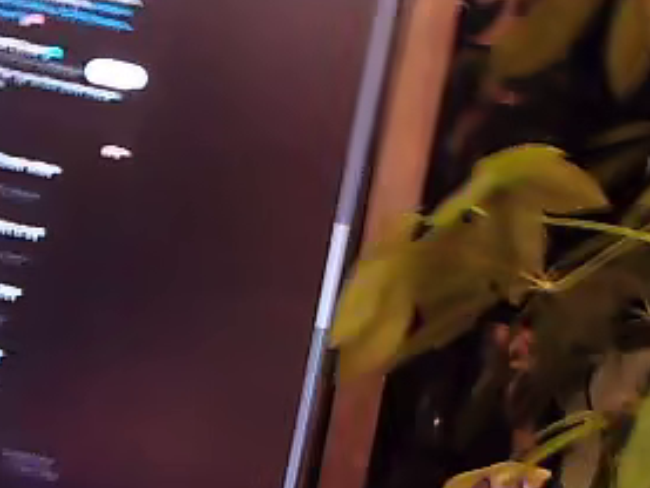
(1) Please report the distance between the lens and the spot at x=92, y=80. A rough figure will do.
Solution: 489 millimetres.
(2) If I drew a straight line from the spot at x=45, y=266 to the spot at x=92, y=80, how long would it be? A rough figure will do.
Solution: 85 millimetres.
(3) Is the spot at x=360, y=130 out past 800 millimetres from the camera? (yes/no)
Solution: No.
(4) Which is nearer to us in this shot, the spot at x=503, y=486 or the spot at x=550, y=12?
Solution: The spot at x=503, y=486.
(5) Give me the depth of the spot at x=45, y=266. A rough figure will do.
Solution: 501 millimetres.
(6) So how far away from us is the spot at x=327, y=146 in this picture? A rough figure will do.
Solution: 471 millimetres.
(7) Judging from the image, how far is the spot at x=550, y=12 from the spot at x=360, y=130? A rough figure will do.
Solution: 133 millimetres.
